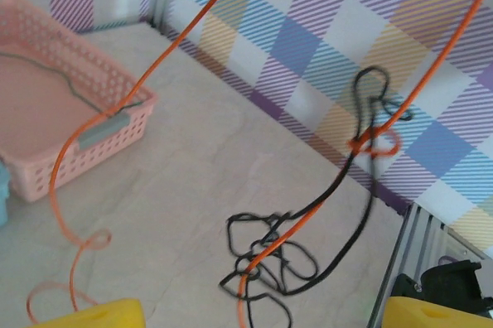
side shift to align with the pink basket at (46,171) - left by 23.9 cm
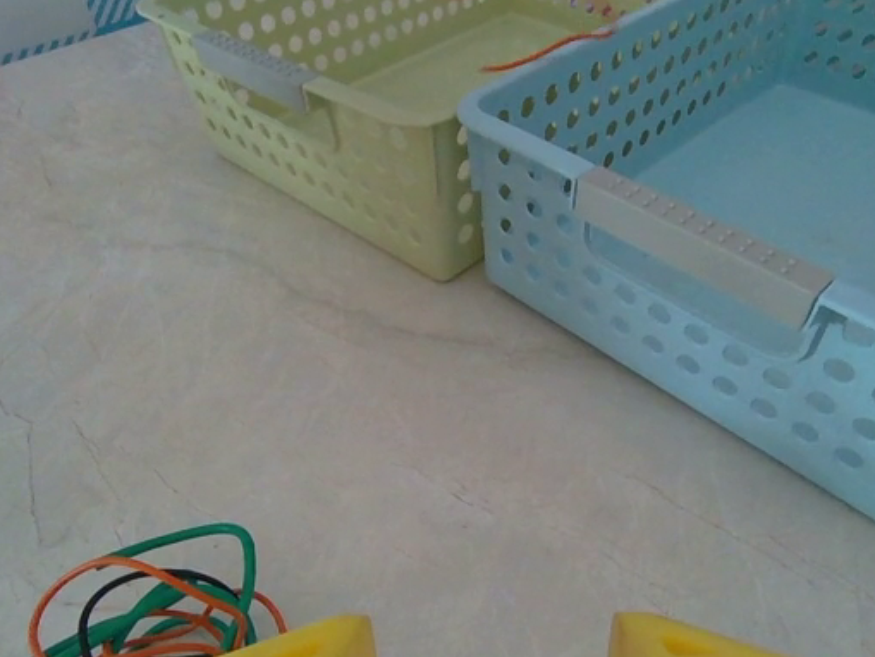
side shift to align with the green basket at (334,136) - left by 6.4 cm
